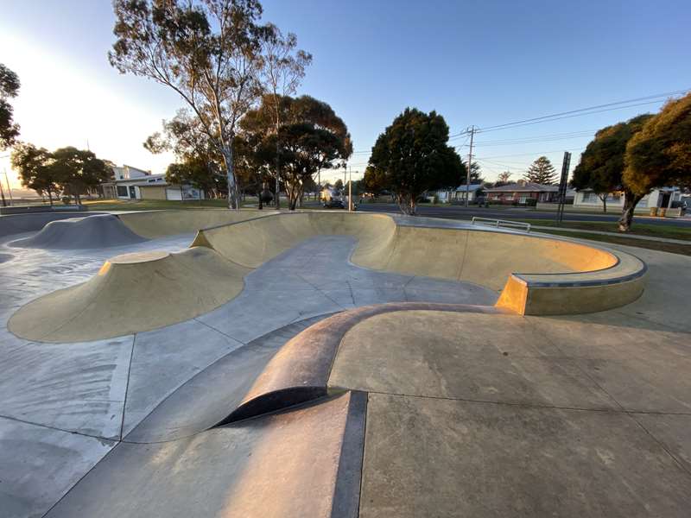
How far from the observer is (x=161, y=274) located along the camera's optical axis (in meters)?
6.92

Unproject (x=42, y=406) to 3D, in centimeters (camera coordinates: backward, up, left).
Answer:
(-351, -189, 388)

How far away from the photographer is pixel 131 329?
18.1 feet

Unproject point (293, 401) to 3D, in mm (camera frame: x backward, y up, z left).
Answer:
(-2686, -1392, 512)

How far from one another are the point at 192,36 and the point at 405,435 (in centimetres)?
2872

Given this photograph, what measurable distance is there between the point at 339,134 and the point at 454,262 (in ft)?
96.2

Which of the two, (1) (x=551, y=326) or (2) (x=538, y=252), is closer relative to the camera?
(1) (x=551, y=326)

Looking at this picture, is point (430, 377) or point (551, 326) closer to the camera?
point (430, 377)

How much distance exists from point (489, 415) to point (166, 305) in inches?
261

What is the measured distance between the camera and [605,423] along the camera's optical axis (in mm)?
2209

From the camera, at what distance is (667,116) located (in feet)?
36.2

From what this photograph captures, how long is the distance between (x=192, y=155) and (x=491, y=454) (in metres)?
39.3

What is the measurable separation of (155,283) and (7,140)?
34288mm

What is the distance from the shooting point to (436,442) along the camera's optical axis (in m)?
2.01

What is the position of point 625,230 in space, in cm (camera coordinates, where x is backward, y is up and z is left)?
(-1605, 164, -1641)

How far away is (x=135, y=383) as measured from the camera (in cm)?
401

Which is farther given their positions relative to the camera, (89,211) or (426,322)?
(89,211)

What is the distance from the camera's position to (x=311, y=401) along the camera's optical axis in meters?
2.64

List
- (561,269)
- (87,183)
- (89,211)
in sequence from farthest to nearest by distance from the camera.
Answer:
(87,183) > (89,211) > (561,269)

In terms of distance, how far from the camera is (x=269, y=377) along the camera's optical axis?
305 cm

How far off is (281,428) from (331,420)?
533mm

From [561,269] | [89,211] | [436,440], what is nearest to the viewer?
[436,440]

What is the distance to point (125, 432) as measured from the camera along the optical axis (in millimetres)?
3189
